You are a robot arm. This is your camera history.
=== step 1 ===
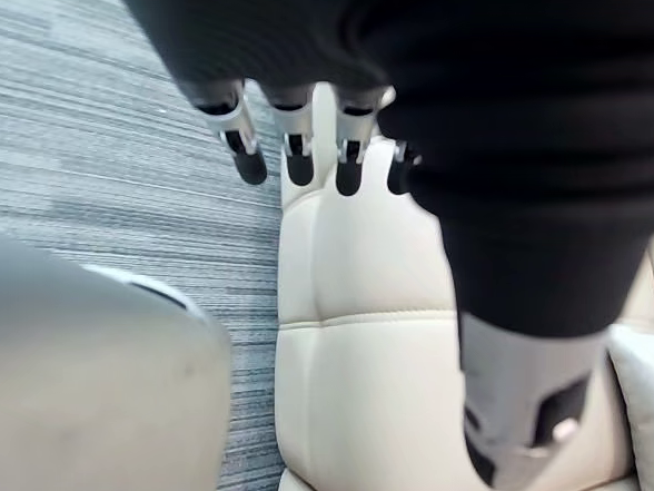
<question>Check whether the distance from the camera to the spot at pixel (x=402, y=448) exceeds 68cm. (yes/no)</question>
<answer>no</answer>
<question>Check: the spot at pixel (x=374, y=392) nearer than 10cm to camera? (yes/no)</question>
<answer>no</answer>
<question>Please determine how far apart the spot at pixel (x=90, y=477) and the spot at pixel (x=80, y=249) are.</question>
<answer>Around 44.3cm, point to point.</answer>
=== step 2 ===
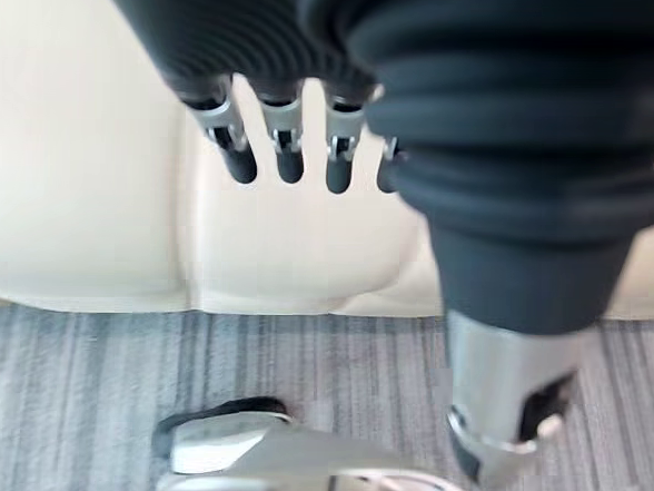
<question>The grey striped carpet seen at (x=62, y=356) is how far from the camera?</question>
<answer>Depth: 52.5cm.</answer>
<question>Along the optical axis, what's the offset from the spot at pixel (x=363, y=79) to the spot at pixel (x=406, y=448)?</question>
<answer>by 53.3cm</answer>
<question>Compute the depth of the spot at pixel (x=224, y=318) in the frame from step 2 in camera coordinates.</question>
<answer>59.6cm or so.</answer>
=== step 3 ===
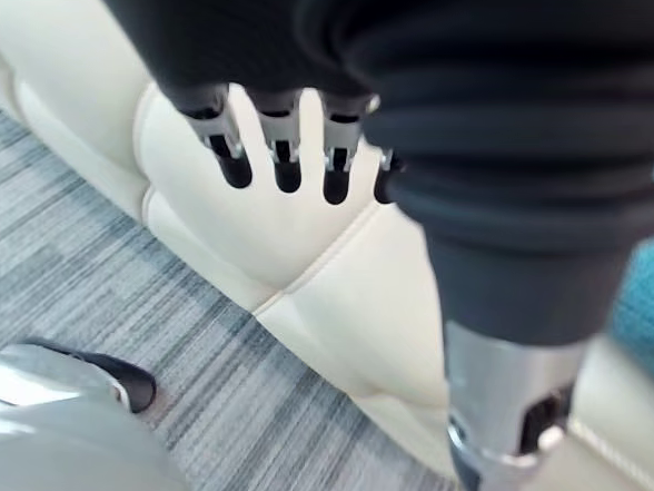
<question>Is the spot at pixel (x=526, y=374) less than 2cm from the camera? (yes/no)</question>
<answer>no</answer>
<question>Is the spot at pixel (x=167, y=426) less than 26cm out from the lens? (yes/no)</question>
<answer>no</answer>
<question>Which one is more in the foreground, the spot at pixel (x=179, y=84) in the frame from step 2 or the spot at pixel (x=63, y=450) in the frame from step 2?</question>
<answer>The spot at pixel (x=179, y=84) in the frame from step 2, I think.</answer>
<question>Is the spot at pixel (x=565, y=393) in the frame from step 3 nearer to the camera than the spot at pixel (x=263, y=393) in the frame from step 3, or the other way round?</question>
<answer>the spot at pixel (x=565, y=393) in the frame from step 3</answer>
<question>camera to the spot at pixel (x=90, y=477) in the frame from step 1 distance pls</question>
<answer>15.1cm from the camera.</answer>
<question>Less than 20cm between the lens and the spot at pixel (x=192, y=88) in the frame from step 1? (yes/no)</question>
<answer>yes</answer>
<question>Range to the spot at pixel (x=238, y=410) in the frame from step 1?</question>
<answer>Roughly 56.4cm from the viewpoint.</answer>
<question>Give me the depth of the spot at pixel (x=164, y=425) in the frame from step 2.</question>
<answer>Depth: 53.1cm.</answer>
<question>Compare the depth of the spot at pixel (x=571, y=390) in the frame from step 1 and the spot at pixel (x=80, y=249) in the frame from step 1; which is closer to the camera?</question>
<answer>The spot at pixel (x=571, y=390) in the frame from step 1, by the look of it.</answer>
